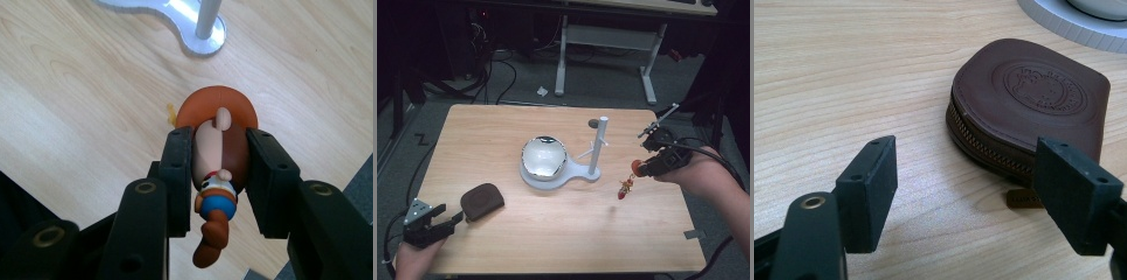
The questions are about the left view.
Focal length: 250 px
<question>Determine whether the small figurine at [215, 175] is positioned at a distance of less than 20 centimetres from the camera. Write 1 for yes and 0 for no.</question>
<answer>1</answer>
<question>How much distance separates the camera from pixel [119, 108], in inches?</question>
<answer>Around 12.7 inches.</answer>
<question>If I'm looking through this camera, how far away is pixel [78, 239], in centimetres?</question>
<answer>Around 6.2 centimetres.</answer>
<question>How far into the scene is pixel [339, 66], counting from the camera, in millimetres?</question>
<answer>Around 342 millimetres.</answer>
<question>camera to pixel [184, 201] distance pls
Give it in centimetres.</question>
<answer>Around 7.9 centimetres.</answer>
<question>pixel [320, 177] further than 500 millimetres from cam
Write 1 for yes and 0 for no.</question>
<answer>0</answer>
